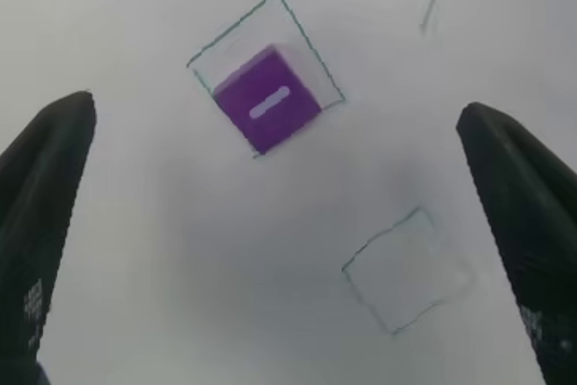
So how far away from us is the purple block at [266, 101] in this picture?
Looks like 19.5 cm.

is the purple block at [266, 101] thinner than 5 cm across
yes

